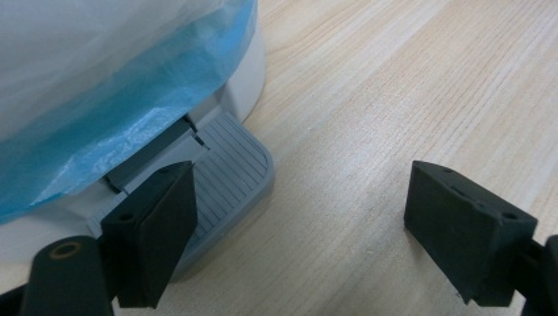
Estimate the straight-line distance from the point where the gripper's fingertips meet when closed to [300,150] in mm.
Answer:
20

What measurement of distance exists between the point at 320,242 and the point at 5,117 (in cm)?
9.7

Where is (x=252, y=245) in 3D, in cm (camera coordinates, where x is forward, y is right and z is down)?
(11.1, -1.1, 3.4)

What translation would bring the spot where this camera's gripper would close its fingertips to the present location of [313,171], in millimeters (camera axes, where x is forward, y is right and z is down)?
(10, 5, -2)

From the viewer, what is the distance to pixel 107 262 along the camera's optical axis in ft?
0.208

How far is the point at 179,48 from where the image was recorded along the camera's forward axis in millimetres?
86

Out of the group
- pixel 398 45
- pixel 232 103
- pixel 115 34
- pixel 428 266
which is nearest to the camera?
pixel 115 34

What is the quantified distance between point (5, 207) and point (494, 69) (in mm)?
200

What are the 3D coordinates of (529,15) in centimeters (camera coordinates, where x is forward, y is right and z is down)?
(15.6, 13.8, -7.9)

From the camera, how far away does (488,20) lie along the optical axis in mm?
159

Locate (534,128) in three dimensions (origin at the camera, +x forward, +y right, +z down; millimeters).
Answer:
(120, 108, -13)

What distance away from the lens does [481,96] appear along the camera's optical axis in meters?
0.132

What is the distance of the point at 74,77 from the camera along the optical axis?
2.60 inches

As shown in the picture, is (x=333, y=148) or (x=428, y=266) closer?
(x=428, y=266)

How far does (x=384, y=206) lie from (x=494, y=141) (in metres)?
0.056

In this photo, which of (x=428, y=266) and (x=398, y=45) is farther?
(x=398, y=45)

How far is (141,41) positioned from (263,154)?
0.196ft

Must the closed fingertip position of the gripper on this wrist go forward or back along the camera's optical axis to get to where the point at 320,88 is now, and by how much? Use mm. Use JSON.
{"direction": "forward", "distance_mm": 35}

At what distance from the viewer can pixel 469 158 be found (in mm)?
117

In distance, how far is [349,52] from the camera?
0.526 ft

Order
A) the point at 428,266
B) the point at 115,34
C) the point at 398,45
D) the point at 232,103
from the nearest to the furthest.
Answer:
1. the point at 115,34
2. the point at 428,266
3. the point at 232,103
4. the point at 398,45

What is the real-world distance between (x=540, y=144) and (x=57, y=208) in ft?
0.598

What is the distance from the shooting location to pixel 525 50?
14.4 cm

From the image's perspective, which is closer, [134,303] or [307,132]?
[134,303]

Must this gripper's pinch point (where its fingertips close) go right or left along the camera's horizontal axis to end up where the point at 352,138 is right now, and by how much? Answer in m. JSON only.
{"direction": "right", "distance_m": 0.024}

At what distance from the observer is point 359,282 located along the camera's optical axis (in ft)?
0.325

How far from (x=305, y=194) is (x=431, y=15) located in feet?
0.446
